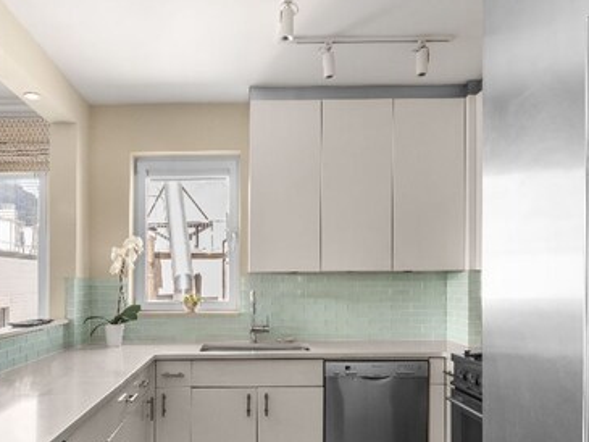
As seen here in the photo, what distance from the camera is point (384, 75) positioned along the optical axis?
3.82m

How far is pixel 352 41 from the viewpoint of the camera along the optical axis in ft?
10.5

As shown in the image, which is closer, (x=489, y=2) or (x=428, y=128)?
(x=489, y=2)

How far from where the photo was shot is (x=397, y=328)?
166 inches

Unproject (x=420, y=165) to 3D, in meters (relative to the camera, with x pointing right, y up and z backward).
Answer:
(0.77, 0.34, -3.98)

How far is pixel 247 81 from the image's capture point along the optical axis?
3747mm

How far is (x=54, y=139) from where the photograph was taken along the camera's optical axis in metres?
3.65

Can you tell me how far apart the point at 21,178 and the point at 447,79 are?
285 centimetres

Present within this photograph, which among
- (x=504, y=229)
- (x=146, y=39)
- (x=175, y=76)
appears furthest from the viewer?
(x=175, y=76)

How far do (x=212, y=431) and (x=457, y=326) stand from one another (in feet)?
5.66

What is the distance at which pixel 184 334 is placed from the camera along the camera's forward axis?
4.03m

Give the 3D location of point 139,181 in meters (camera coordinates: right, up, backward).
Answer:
(-1.08, 0.28, -4.19)

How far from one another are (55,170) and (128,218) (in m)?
0.60

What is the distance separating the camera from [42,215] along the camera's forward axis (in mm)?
4014

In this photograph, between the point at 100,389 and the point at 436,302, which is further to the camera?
the point at 436,302

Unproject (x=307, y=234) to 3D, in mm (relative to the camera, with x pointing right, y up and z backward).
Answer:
(72, -88, -3868)

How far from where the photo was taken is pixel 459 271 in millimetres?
4048

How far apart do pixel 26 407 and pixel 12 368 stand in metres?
0.89

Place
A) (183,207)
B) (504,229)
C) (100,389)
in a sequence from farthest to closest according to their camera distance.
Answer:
(183,207) > (100,389) > (504,229)

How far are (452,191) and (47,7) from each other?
2588mm

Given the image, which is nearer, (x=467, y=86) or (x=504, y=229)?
(x=504, y=229)

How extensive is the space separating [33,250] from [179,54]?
177cm

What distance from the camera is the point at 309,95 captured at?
3939 millimetres
